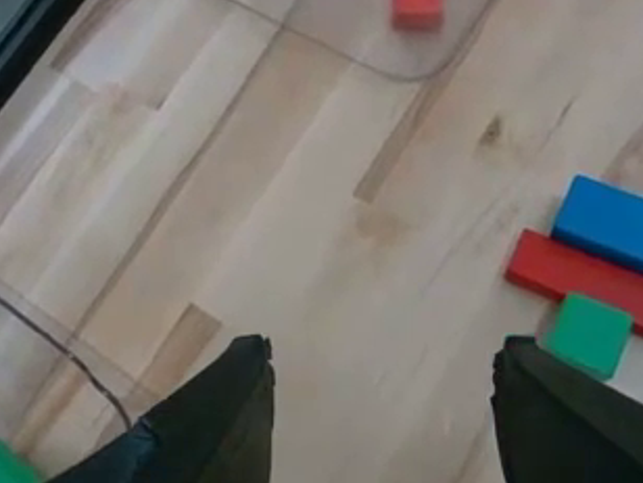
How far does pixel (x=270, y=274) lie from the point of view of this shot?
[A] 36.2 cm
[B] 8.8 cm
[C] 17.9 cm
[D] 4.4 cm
[A] 36.2 cm
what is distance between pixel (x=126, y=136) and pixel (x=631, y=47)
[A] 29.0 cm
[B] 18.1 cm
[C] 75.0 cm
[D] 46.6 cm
[A] 29.0 cm
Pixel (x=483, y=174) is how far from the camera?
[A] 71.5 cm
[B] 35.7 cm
[B] 35.7 cm
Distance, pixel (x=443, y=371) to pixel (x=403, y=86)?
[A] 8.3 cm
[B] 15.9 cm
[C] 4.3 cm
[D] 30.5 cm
[B] 15.9 cm
